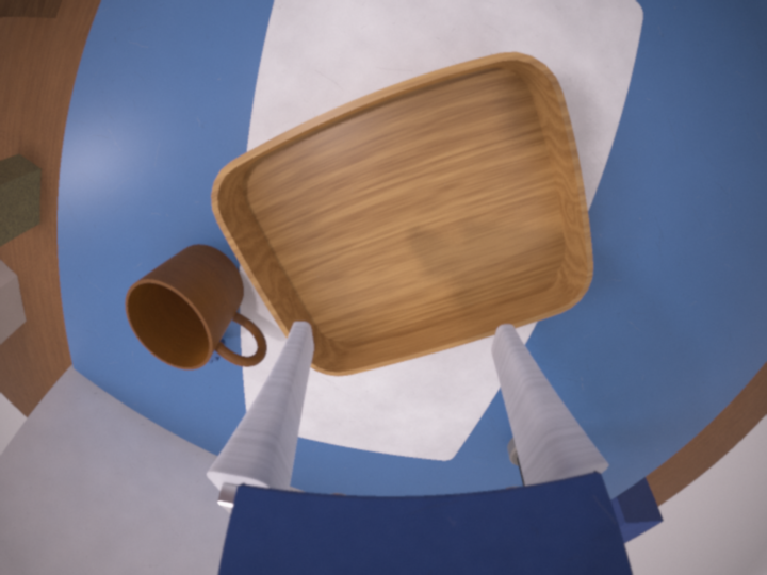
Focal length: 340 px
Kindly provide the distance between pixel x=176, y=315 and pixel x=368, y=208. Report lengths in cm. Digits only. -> 22.1
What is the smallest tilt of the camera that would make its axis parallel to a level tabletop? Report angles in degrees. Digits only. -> 61
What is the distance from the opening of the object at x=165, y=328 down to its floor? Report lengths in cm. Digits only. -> 7.6
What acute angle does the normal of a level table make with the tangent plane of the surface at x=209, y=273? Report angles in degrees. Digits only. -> 3
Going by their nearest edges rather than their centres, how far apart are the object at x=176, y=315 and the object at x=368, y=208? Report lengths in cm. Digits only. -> 3.1
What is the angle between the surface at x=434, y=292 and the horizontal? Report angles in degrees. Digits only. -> 0
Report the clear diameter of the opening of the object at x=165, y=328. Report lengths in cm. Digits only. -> 8.6
